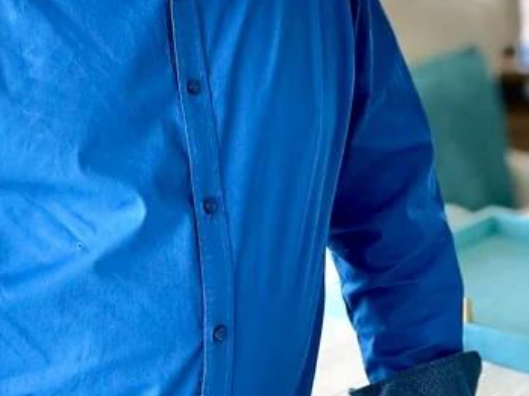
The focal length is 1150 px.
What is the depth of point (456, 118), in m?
2.658
